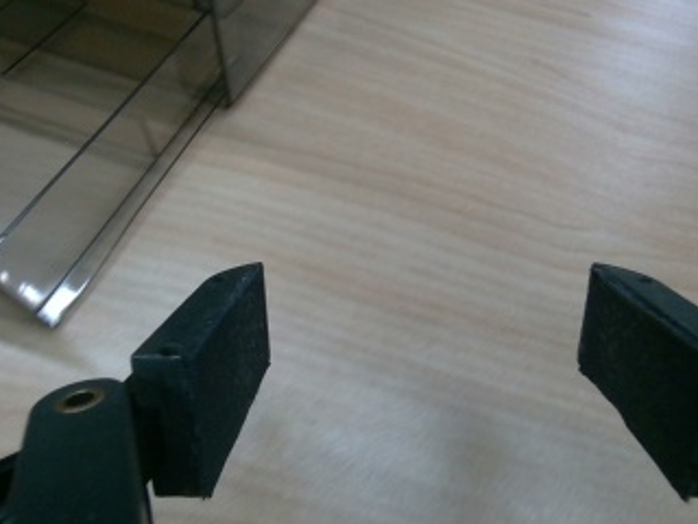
Straight-line distance, the surface at <419, 188> to the surface at <432, 184>, in cm? Digits only.
=> 0.6
need distance the surface at <590, 494> to the surface at <635, 188>
Report lengths in cm. Digits only.
=> 12.0
How far from the camera would you say the surface at <590, 494> is, in cm? Digits only.
=> 12.0
How far off is the surface at <435, 326> from whoever took this picture, in cm? Digits only.
=> 14.4
Please tell me whether the surface at <432, 184> or the surface at <544, 29> is farther from the camera.
=> surface at <544, 29>
How far does the camera sit from the surface at <635, 188>, in cm? Digits only.
=> 18.0
From this vantage point, how far off is the surface at <448, 204>, in cm? Digits only.
=> 17.1
